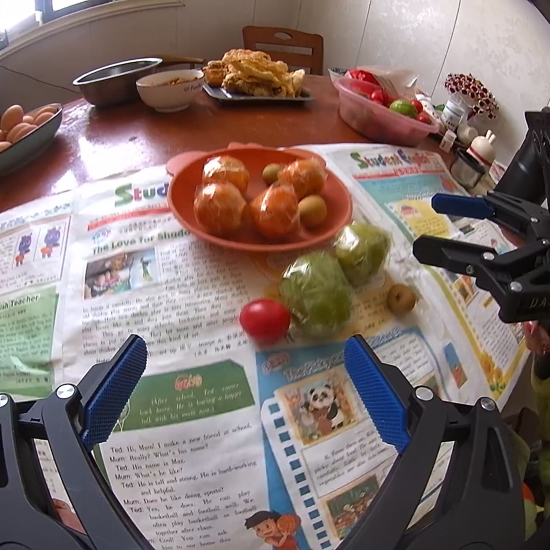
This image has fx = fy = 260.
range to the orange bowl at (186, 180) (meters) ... 0.215
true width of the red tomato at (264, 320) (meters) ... 0.028
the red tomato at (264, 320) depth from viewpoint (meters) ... 0.147
